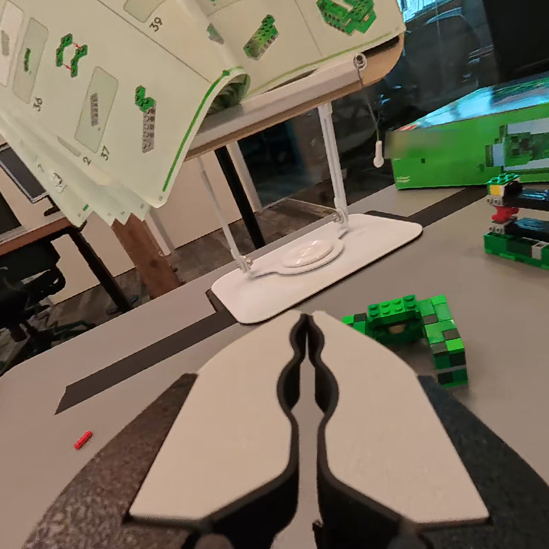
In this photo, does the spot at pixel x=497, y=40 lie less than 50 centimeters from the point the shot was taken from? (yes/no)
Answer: No
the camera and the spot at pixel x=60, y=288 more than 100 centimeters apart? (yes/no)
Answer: Yes
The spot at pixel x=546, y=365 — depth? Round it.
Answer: 19 centimeters
